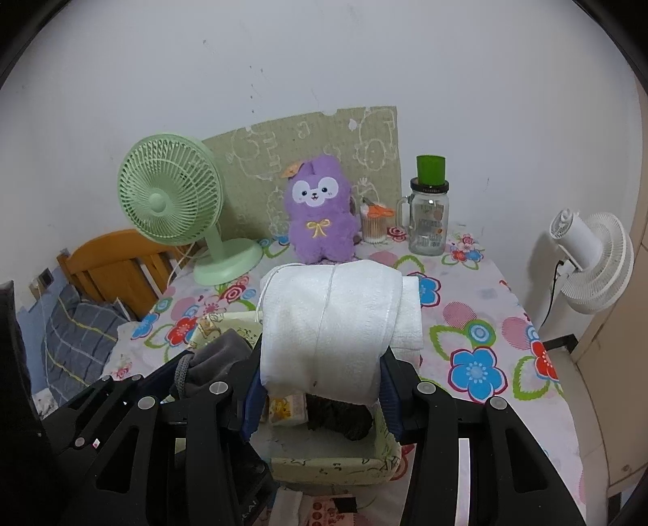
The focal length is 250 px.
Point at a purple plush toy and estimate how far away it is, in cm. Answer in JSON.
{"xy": [322, 229], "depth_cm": 45.3}
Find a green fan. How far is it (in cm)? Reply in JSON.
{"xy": [172, 192], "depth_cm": 32.9}
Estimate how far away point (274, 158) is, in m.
0.505
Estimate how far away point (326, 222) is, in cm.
45.2
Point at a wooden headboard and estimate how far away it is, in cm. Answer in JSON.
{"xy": [120, 274], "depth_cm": 72.1}
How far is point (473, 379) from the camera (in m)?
0.238
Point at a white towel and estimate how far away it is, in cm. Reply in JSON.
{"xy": [329, 320], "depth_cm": 10.2}
